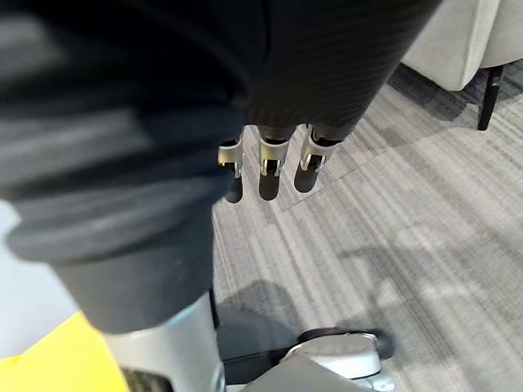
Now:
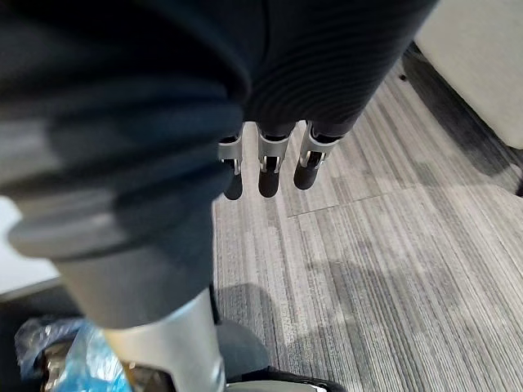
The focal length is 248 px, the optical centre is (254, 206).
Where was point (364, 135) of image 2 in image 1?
hidden
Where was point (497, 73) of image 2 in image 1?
hidden
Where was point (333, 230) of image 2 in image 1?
[324, 211]
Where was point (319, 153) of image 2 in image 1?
on the gripper
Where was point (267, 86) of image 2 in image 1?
on the gripper
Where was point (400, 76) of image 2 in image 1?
hidden
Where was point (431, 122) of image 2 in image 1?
[385, 89]
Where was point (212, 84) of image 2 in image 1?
on the gripper
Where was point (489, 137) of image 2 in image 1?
[440, 86]
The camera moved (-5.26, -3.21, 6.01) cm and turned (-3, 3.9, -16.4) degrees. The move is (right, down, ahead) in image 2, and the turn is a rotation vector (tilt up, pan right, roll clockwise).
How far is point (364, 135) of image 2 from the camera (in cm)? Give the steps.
Same point in image 1: hidden, so can't triangulate
Estimated depth: about 66.0 cm
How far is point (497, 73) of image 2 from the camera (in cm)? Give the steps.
Same point in image 1: hidden, so can't triangulate
Estimated depth: about 39.6 cm
